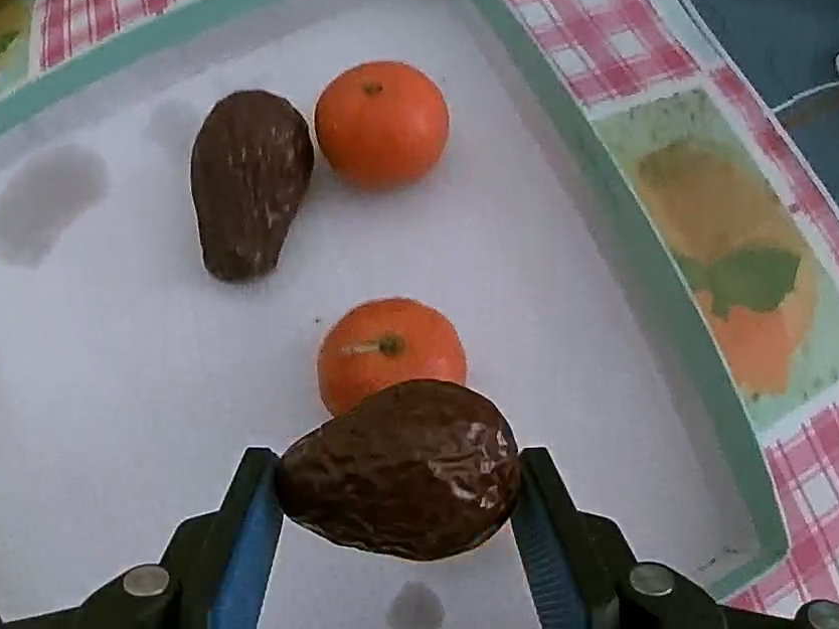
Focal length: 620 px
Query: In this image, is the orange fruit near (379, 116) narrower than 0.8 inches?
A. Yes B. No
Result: B
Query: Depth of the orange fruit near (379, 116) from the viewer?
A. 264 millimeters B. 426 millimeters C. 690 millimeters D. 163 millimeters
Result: D
